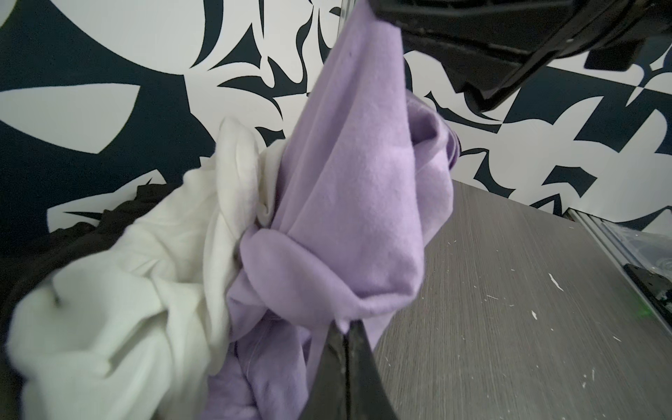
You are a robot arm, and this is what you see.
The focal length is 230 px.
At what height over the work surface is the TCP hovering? 6.3 inches.
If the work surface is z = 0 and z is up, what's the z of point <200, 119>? 4.6 inches.
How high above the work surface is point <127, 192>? 2.1 inches.
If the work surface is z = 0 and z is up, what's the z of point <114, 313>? 5.5 inches.
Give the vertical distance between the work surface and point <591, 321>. 0.0 inches.
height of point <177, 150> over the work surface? 3.3 inches.
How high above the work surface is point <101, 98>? 6.1 inches.
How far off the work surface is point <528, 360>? 0.0 inches.
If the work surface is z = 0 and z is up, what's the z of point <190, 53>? 7.7 inches.
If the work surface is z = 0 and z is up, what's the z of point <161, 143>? 3.9 inches.
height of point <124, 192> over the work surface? 2.2 inches.
